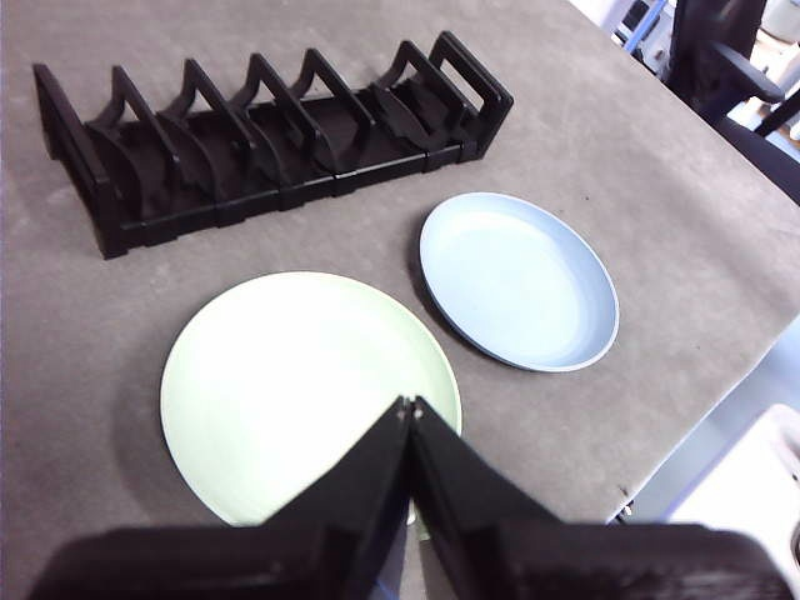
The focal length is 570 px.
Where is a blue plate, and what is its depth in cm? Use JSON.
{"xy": [520, 281], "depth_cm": 54.3}
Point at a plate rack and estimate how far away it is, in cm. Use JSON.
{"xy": [269, 126], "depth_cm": 52.4}
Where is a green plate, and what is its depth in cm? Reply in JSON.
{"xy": [308, 389], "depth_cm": 40.1}
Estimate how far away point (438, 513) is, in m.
0.09
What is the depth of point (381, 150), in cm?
56.1
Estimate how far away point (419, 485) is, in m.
0.11
